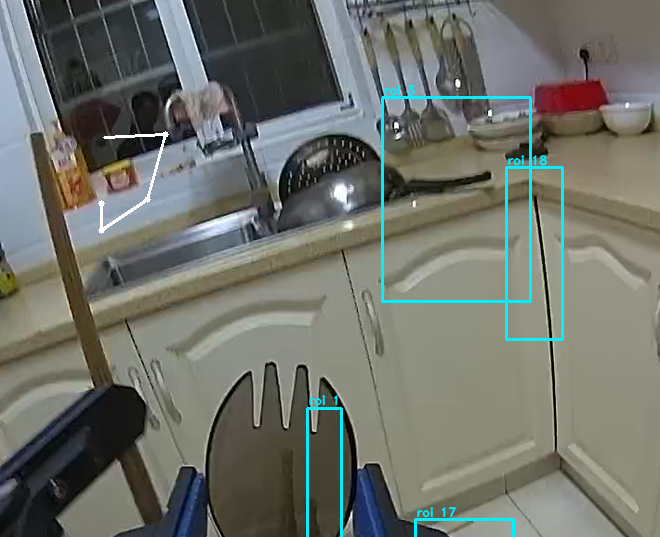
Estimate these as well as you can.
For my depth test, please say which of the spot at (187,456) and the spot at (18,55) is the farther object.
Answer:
the spot at (18,55)
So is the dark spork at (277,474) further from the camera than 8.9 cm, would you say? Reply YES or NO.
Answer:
YES
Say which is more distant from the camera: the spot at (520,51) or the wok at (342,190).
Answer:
the spot at (520,51)
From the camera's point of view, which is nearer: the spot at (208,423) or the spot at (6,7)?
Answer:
the spot at (208,423)
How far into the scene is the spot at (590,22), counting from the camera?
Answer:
approximately 151 cm
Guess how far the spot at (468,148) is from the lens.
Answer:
approximately 161 cm
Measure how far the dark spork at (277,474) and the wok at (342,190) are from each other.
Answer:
approximately 114 cm
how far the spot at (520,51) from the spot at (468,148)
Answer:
approximately 41 cm
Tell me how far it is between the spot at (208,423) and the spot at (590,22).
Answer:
approximately 154 cm
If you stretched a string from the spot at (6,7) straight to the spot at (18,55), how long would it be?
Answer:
approximately 16 cm
